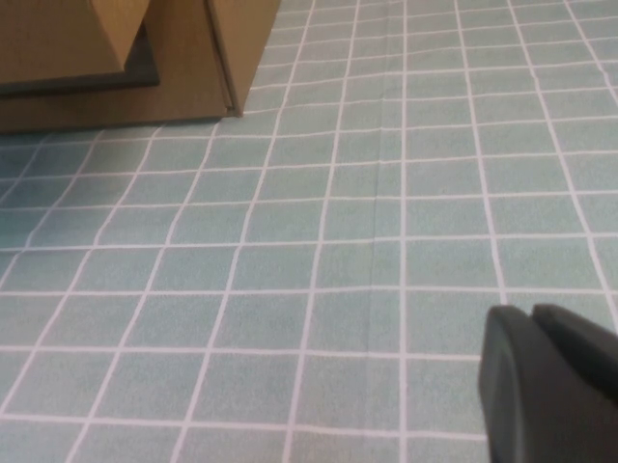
Comparing how far the spot at pixel x=582, y=204 and the spot at pixel x=511, y=40 are from the camera, the nearer is the spot at pixel x=582, y=204.
Looking through the camera, the spot at pixel x=196, y=182 is about 40.1 cm away.
The spot at pixel x=73, y=147 sits 46.3 cm from the camera.
